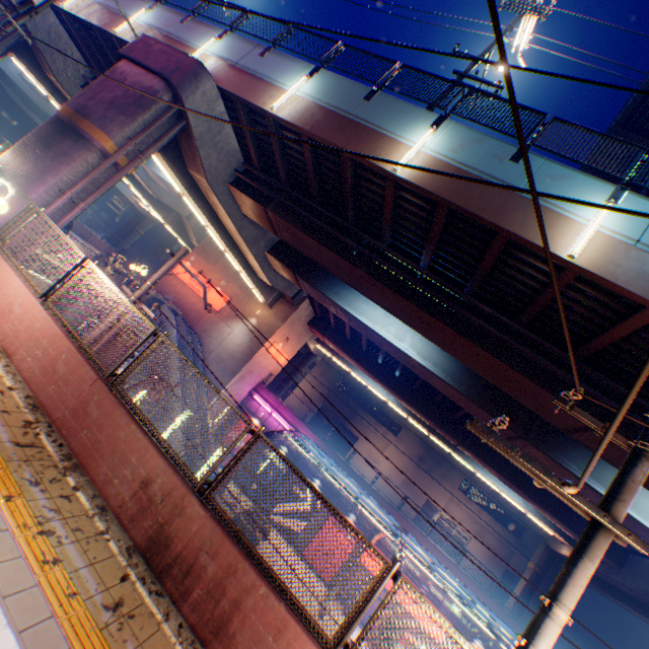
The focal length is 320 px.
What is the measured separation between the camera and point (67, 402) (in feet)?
17.9

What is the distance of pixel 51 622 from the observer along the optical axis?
119 inches

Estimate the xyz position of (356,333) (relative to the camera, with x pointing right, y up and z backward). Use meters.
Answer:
(2.66, -0.72, -26.98)

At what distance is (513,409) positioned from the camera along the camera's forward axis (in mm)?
14602

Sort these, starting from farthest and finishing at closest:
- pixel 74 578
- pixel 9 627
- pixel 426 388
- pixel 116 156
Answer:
pixel 426 388, pixel 116 156, pixel 74 578, pixel 9 627

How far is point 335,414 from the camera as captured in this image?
156 feet

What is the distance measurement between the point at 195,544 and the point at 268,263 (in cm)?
1772

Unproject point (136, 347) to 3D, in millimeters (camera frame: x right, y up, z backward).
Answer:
(-3229, -392, -5570)

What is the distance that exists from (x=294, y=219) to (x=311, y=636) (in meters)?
12.7

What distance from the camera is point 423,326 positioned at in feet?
40.1

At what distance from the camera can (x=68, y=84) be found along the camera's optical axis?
1922 cm

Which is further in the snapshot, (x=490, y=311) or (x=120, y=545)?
(x=490, y=311)

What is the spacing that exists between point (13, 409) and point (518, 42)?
20069 mm

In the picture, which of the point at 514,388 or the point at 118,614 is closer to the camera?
the point at 118,614

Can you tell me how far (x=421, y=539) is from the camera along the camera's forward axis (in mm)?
23203

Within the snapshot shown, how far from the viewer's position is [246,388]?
92.7 feet

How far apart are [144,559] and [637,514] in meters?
17.2

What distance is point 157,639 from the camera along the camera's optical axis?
3.65 m

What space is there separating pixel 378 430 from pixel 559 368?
3838 centimetres

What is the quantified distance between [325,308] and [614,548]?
2547 centimetres

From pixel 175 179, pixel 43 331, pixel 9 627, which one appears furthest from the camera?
pixel 175 179

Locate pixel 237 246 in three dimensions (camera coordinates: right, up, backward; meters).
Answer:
(-5.27, 4.72, -19.73)

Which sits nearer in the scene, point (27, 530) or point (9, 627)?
point (9, 627)
